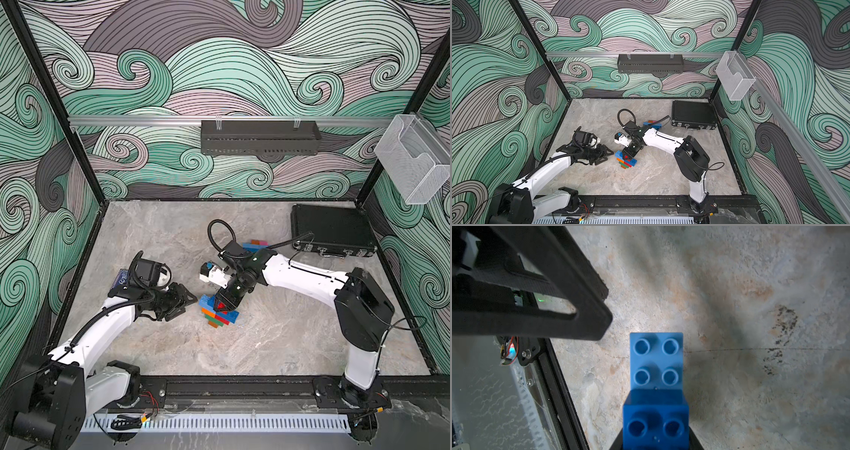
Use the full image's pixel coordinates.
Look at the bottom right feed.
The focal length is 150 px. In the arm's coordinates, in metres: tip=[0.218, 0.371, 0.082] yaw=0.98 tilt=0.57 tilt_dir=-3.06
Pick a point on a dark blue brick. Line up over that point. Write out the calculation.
Dark blue brick: pixel (655, 432)
Where the gripper would land: (652, 434)
Offset right in the picture ≈ 0.009 m
Offset up in the picture ≈ 0.015 m
Picture right, in the arm's axes = (cos(yaw), sin(yaw)) = (cos(0.98), sin(0.98)) = (0.557, 0.830)
Picture up, in the arm's axes = (-sin(yaw), cos(yaw)) = (-0.830, 0.557)
Move = offset right * picture right + offset up * picture up = 0.009 * (0.557, 0.830) + 0.015 * (-0.830, 0.557) = (-0.007, 0.016) m
Target = tip + move = (0.218, 0.371) + (-0.007, 0.016) = (0.211, 0.387) m
Distance to move = sqrt((-0.007)^2 + 0.016^2) = 0.017 m
Lined up before the move (within 0.02 m)? 0.017 < 0.02, so yes
